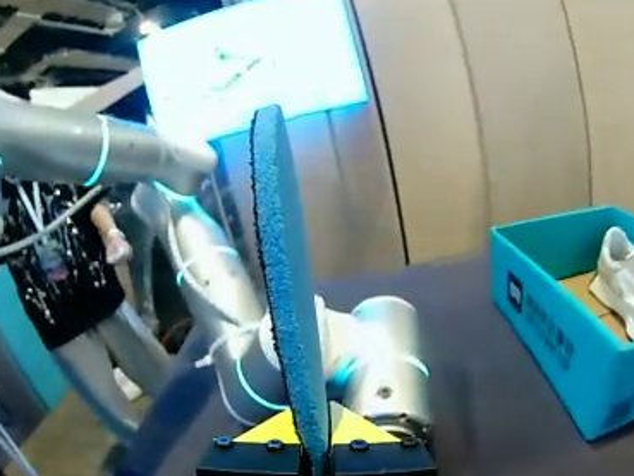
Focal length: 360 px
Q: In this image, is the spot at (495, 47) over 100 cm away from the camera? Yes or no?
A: Yes
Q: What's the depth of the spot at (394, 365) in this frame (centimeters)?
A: Approximately 35.8 cm
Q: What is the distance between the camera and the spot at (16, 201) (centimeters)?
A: Approximately 75.4 cm
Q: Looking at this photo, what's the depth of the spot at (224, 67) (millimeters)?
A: Approximately 1556 mm
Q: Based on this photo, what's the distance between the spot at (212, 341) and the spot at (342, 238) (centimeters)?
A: Approximately 155.4 cm
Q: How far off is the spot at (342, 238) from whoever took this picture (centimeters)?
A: Approximately 196.8 cm
